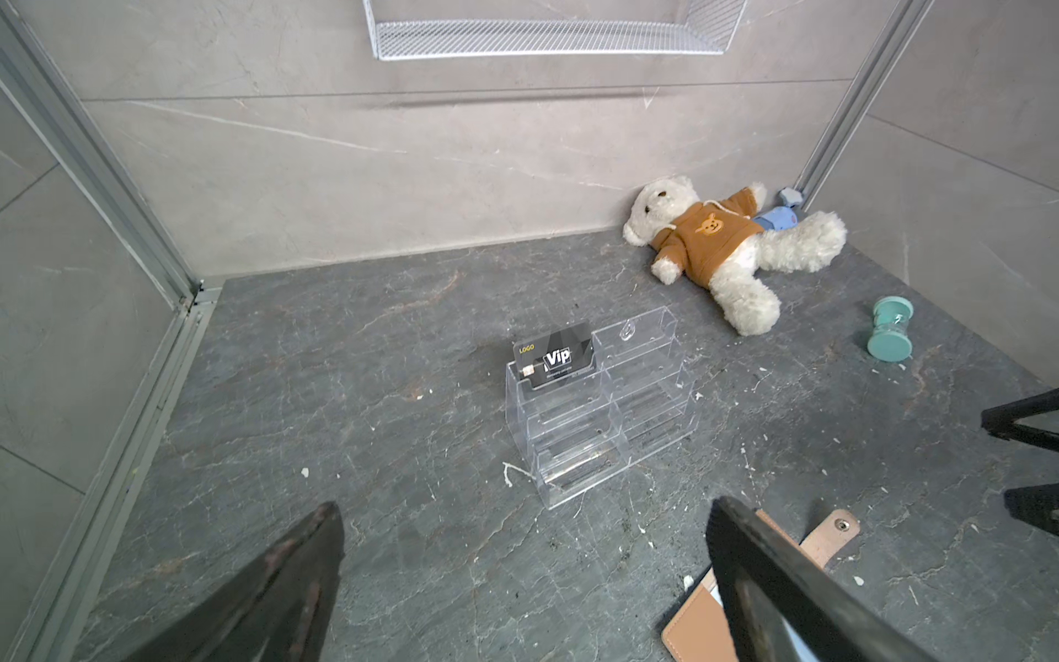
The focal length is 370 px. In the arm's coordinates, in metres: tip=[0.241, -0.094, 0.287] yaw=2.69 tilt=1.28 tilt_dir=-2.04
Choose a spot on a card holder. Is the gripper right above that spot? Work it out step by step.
Card holder: pixel (696, 628)
Where the gripper would land: below the picture
Offset right in the picture ≈ 0.152 m
Offset up in the picture ≈ 0.021 m
Picture right, in the arm's axes = (cos(yaw), sin(yaw)) = (cos(2.69), sin(2.69)) = (-0.900, 0.436)
Picture up, in the arm's axes = (-sin(yaw), cos(yaw)) = (-0.436, -0.900)
Move = offset right × picture right + offset up × picture up = 0.152 × (-0.900, 0.436) + 0.021 × (-0.436, -0.900) = (-0.146, 0.047) m
New position = tip + move = (0.241, -0.094) + (-0.146, 0.047) = (0.095, -0.047) m
Length of the move = √((-0.146)² + 0.047²) = 0.153 m
Lined up (within 0.02 m)? 0.153 ≥ 0.02, so no
